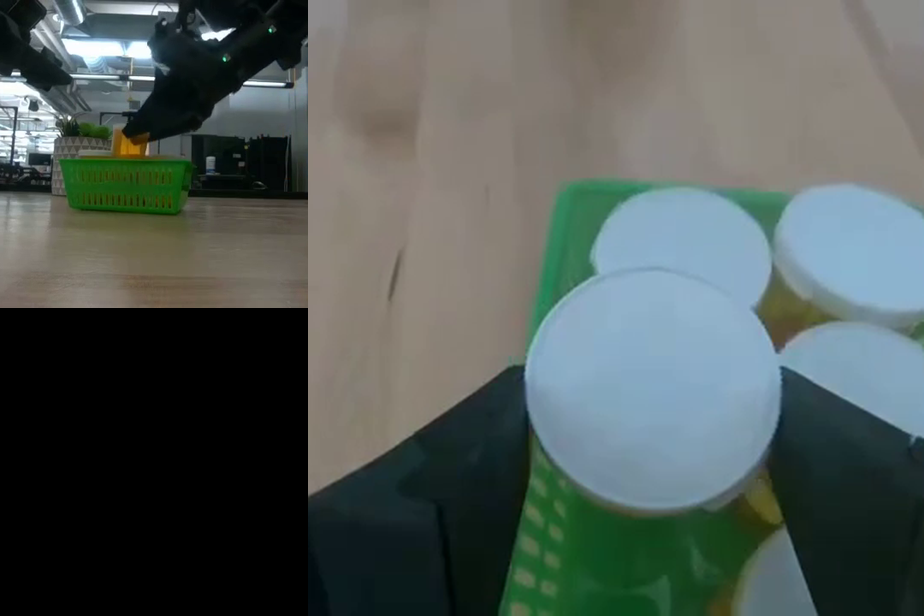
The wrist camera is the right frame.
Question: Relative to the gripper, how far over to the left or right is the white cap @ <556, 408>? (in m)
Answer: Close to 0.017 m to the left.

